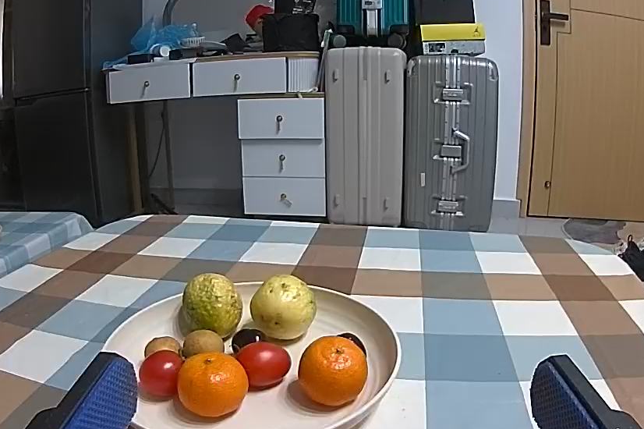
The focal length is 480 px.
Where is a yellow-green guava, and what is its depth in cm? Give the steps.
Pixel: (284, 308)
Opposite edges: (259, 288), (307, 330)
Span in the image = √((307 - 259)² + (330 - 288)²) = 64 px
Real span ≈ 4.7 cm
Depth = focal length × real span / span in the image = 480 × 4.7 / 64 = 35.2 cm
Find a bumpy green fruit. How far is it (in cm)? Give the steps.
Pixel: (211, 301)
Opposite edges: (182, 297), (242, 311)
Span in the image = √((242 - 182)² + (311 - 297)²) = 62 px
Real span ≈ 4.8 cm
Depth = focal length × real span / span in the image = 480 × 4.8 / 62 = 37.2 cm
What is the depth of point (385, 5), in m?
1.83
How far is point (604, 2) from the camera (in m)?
2.00
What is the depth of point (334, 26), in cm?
187.9
